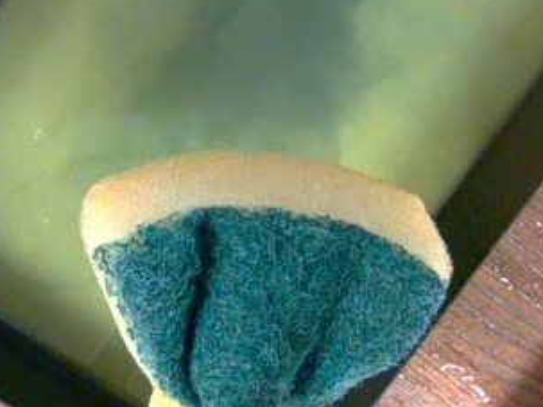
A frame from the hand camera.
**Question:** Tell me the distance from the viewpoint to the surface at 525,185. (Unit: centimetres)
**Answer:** around 19.3cm

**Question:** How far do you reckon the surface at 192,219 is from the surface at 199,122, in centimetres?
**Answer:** around 13.8cm

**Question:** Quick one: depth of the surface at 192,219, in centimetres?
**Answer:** around 7.9cm

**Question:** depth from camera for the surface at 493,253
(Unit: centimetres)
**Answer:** around 23.5cm

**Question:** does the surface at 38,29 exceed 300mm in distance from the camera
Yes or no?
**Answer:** no

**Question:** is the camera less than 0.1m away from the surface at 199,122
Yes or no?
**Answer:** no

